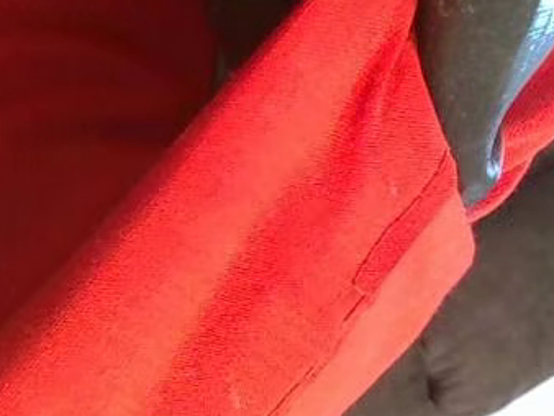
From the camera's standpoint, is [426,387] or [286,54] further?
[426,387]

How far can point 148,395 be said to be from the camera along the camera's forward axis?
0.062 metres

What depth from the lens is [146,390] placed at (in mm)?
62

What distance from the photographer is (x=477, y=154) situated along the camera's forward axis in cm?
7.1

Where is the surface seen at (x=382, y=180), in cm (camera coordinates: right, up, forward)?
(1.0, 0.3, 6.4)

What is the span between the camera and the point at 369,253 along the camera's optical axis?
2.61 inches

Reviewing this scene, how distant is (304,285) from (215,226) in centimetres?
1.2

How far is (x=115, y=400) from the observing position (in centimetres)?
6.2

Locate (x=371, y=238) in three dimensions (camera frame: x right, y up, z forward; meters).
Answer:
(0.010, -0.003, 0.066)

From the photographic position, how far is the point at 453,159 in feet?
0.218

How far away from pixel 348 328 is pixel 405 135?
0.071 ft

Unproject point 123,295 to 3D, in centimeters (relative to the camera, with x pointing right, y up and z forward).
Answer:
(-1.3, -0.8, 5.8)

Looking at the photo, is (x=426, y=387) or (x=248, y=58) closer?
(x=248, y=58)

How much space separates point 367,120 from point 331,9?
0.011 meters

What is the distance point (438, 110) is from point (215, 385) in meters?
0.035

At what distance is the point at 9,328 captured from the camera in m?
0.062

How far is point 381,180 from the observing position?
0.208ft

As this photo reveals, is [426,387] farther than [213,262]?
Yes

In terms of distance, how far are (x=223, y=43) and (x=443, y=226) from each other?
0.031 metres

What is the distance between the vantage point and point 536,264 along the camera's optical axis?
0.661 metres
